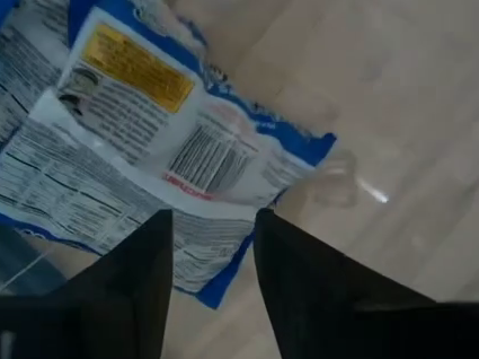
From the wrist cam's viewpoint, getting the tool on the blue Maruchan packet at (129, 151) means going up.
Lining my fingers up with the blue Maruchan packet at (129, 151) takes a sideways move of 30 millimeters left.
Depth-wise, along the approach, the blue Maruchan packet at (129, 151) lies in front of the fingers by 23 millimeters.
